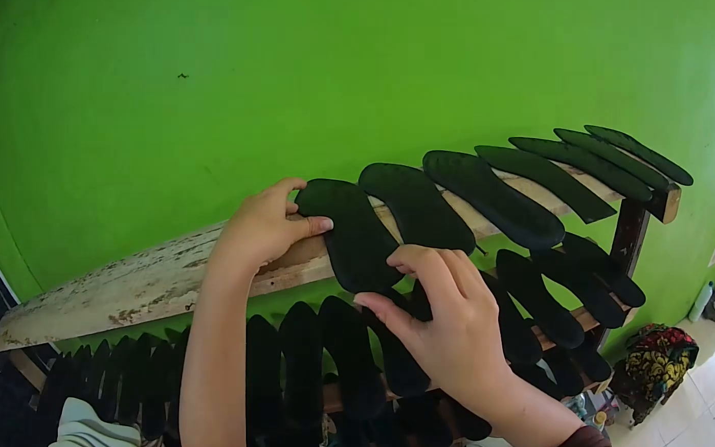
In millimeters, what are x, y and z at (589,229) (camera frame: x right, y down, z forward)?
(471, 3, 516)

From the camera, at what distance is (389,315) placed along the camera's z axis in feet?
0.696

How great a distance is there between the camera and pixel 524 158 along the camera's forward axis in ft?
1.179

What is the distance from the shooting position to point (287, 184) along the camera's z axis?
306 millimetres

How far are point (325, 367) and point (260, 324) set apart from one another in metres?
0.171

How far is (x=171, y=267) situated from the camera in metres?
0.330

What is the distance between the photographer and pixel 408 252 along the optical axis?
7.80 inches

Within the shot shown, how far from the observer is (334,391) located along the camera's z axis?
392 mm

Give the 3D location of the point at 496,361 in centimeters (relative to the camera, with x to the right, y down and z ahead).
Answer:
(9.3, 9.2, 18.2)

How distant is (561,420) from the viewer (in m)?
0.227

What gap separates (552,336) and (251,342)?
1.591 feet

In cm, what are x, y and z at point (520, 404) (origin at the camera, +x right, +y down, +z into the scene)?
(13.0, 14.5, 19.8)

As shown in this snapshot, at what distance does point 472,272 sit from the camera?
0.192m

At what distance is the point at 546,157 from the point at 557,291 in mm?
236

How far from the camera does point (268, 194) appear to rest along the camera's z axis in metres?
0.267
